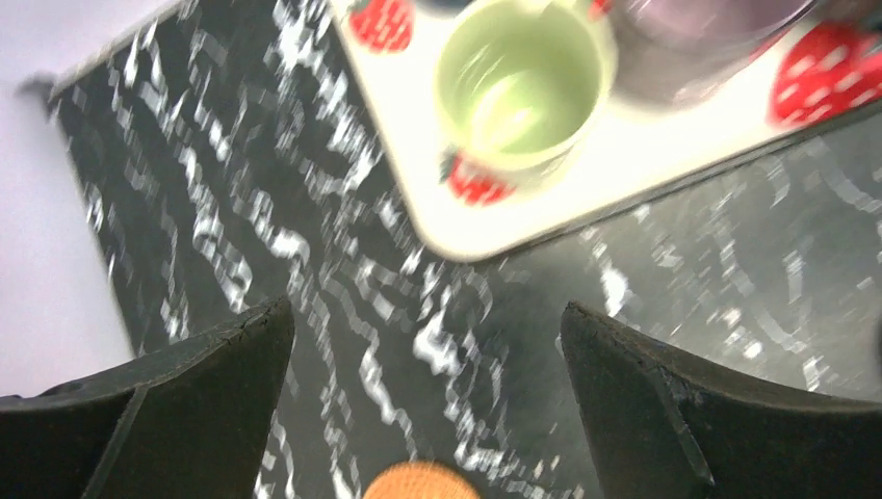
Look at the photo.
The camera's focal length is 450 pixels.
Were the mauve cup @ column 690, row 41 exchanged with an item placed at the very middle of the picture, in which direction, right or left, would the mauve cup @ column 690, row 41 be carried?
left
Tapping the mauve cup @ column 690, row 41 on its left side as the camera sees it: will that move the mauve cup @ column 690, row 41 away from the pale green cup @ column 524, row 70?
yes
